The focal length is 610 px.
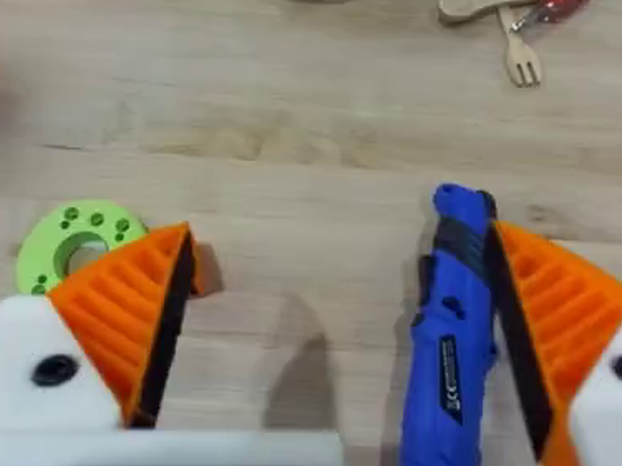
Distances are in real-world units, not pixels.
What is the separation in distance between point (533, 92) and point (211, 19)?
27.2 centimetres

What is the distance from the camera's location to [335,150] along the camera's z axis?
460 mm

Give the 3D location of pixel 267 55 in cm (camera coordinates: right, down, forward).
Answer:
(-3.5, -14.6, 49.3)

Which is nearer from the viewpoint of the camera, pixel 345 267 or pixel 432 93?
pixel 345 267

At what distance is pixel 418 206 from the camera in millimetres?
441

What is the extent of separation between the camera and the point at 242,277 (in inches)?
16.85

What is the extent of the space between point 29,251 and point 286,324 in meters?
0.181

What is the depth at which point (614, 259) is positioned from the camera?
422 millimetres

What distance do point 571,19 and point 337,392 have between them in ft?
1.183

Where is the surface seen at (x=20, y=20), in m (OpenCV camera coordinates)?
(-0.246, -0.181, 0.515)

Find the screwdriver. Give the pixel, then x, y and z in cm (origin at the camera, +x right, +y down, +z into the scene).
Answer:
(443,350), at (7.9, 7.0, 36.4)

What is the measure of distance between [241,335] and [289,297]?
0.135 ft

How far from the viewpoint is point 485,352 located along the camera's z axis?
368 mm

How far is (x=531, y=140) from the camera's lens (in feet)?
1.499

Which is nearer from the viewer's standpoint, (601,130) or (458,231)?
(458,231)

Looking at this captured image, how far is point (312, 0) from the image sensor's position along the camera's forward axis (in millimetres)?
512

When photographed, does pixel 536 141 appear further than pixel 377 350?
Yes

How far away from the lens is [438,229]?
40.6cm
